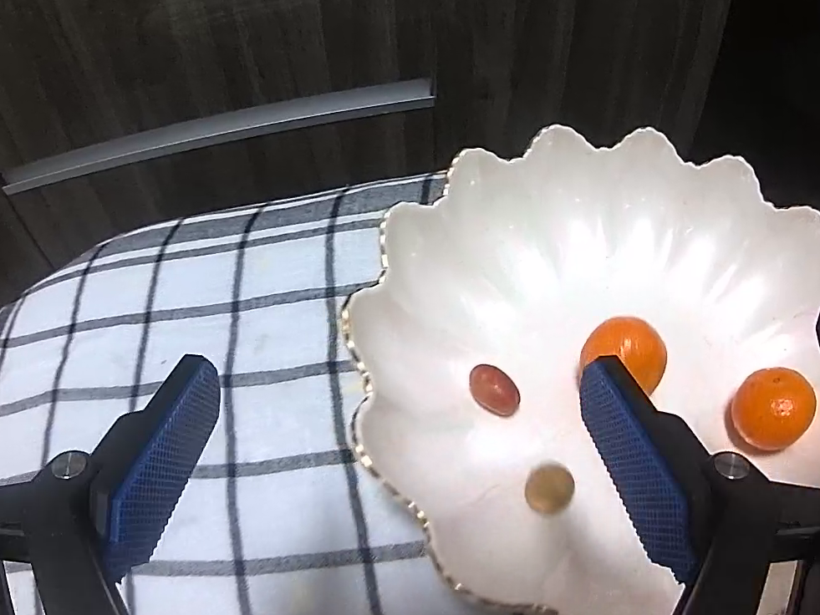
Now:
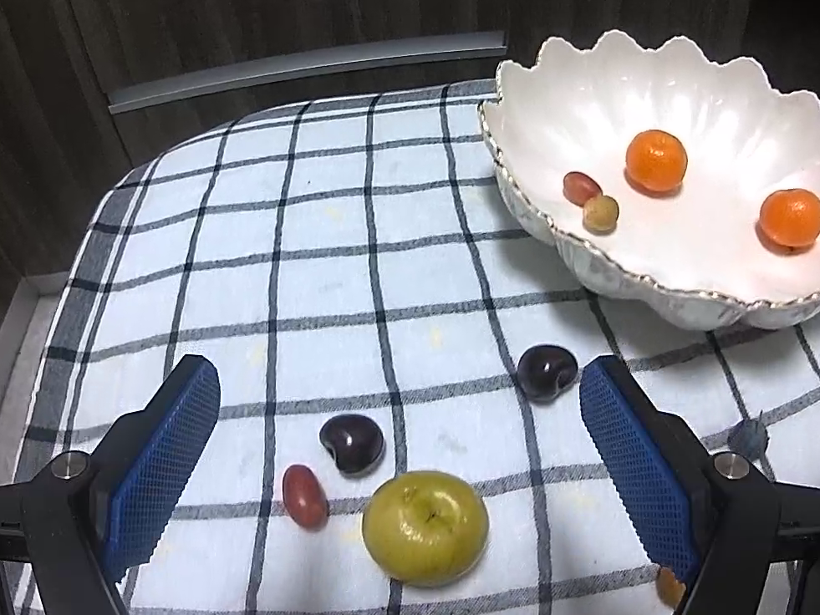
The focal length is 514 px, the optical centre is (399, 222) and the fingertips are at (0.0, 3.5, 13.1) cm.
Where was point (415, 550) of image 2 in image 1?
out of view
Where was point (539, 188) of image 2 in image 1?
[428, 392]
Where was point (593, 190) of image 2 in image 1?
[508, 395]
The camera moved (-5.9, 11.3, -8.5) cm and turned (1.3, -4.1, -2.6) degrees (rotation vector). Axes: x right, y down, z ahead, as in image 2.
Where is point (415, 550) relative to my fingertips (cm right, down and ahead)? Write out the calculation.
Same point in image 1: out of view, so can't triangulate
Estimated depth ≈ 15.5 cm
Right of the camera ≈ 0.6 cm
Down from the camera ≈ 11.6 cm
From the fingertips = (right, down, depth) − fingertips = (0.6, 11.6, 15.5) − (0.0, 3.5, 13.1) = (0.6, 8.1, 2.4) cm
Between the fingers? no
